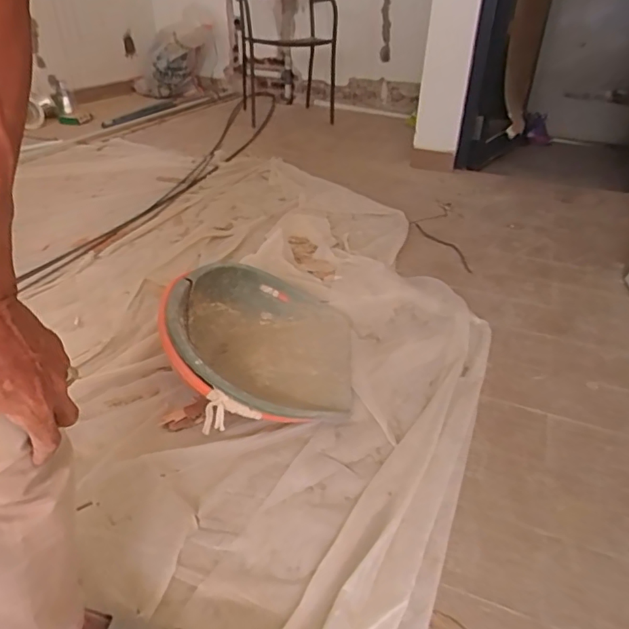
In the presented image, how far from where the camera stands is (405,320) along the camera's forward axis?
1275 mm

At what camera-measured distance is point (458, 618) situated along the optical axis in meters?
0.697

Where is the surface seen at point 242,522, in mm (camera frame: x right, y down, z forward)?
(-116, 332, 810)

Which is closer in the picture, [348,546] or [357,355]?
[348,546]

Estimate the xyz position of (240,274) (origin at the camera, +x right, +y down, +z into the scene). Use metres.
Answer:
(-0.182, -0.098, 1.239)

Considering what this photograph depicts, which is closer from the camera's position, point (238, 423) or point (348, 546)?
point (348, 546)

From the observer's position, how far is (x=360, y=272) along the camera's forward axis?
1449 mm

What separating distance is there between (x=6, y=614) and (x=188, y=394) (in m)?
0.557

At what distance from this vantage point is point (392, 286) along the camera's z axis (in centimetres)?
136.2

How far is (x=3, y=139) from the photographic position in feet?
1.073

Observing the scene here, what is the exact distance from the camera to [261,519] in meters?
0.815

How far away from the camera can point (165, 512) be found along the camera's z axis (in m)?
0.803

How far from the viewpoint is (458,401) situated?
3.393 feet

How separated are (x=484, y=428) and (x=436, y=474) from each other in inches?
7.68

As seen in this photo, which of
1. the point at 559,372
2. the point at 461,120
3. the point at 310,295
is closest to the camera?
the point at 559,372

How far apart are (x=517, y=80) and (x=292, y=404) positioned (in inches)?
87.91

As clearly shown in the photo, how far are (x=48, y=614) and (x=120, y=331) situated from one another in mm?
800

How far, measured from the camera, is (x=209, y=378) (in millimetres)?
916

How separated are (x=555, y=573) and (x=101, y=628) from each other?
2.077ft

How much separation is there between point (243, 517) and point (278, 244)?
841 millimetres

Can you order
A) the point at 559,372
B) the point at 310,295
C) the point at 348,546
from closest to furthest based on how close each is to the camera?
1. the point at 348,546
2. the point at 559,372
3. the point at 310,295

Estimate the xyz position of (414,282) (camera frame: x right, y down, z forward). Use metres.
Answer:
(0.280, -0.091, 1.423)

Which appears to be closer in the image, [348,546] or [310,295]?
[348,546]
